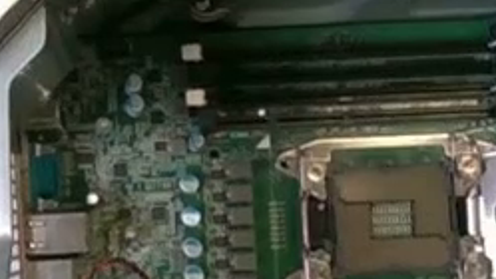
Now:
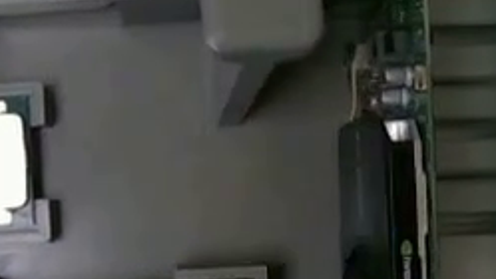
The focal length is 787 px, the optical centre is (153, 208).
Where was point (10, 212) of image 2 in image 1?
out of view
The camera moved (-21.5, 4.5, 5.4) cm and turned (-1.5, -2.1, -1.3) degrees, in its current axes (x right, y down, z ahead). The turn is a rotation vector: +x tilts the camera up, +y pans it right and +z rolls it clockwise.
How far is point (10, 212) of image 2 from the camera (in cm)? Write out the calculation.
In image 1: out of view, so can't triangulate
Depth ≈ 31.5 cm
